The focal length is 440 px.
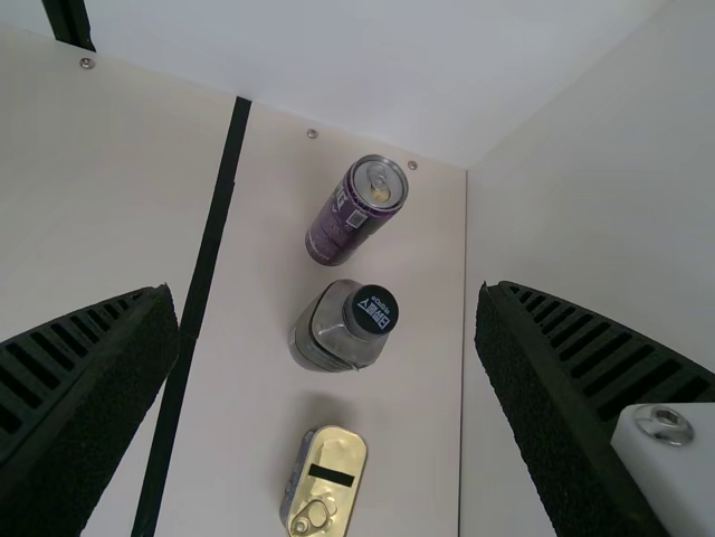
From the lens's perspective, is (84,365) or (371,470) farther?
(371,470)

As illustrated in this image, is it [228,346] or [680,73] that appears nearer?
[680,73]

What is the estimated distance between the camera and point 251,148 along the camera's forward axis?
1.680 feet

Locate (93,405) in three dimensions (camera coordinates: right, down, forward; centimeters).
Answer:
(-4.5, 2.3, 7.3)

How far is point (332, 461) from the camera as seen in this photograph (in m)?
0.40

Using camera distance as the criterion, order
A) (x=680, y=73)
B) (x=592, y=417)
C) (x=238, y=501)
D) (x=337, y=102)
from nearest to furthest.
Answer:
(x=592, y=417) < (x=680, y=73) < (x=238, y=501) < (x=337, y=102)

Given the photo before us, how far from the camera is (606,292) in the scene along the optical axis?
35.8cm

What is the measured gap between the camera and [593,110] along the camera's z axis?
16.42 inches

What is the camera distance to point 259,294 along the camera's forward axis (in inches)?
18.23

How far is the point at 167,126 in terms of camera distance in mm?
484

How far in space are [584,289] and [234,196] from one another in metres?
0.36

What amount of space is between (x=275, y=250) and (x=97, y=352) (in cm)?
40.6

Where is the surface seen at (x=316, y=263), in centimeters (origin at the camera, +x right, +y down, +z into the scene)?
(-4.7, -0.5, 49.6)

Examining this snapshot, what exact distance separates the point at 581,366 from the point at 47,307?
449 millimetres

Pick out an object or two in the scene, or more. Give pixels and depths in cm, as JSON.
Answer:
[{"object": "bottle", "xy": [335, 331], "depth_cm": 34.1}]

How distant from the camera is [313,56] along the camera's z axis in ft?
1.52

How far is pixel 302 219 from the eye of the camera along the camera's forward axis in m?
0.51

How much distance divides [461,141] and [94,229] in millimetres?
435
